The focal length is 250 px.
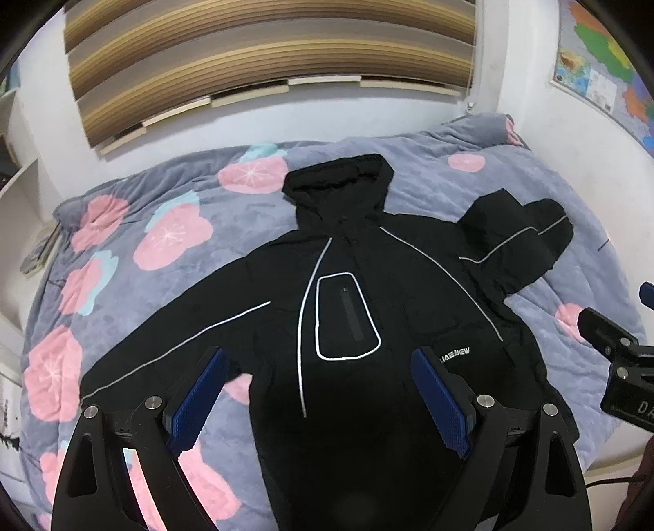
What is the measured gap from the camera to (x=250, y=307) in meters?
0.442

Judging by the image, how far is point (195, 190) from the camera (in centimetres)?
67.5

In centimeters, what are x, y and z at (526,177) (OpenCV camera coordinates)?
(62.7, -31.1, 54.0)

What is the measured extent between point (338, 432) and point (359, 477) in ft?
0.256

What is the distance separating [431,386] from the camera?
0.284 ft

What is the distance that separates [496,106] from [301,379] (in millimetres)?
1101

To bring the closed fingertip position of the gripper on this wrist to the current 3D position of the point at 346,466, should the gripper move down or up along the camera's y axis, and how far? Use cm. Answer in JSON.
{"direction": "down", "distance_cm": 22.6}

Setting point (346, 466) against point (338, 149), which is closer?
point (346, 466)

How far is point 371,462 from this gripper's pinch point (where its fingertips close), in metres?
0.277

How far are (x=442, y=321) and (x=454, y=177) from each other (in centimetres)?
50.2

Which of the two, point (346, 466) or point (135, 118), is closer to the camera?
point (346, 466)

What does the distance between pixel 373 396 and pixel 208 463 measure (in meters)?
0.282

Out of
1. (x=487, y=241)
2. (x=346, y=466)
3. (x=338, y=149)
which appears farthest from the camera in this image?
(x=338, y=149)

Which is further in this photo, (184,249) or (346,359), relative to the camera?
(184,249)

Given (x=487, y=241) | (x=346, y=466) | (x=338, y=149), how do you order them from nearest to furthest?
(x=346, y=466) → (x=487, y=241) → (x=338, y=149)

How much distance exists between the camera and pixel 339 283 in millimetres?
471

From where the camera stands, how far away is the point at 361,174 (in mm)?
607

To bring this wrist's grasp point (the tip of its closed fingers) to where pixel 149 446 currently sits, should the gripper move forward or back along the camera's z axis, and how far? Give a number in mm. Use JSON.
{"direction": "back", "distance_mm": 83}

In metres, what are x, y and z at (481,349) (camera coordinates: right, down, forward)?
(0.278, 0.124, 0.369)

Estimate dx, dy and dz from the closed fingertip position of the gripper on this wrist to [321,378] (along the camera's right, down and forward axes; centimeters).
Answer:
(-0.3, 11.8, 23.5)

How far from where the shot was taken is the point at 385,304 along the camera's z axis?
44.1cm

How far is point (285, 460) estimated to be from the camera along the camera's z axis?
0.286 m

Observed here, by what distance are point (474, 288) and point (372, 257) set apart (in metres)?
0.226

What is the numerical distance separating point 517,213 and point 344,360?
19.12 inches

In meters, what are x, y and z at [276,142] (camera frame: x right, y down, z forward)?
(-0.161, -0.477, 0.788)

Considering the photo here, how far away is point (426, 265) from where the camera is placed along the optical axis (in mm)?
489

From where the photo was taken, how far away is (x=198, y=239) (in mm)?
561
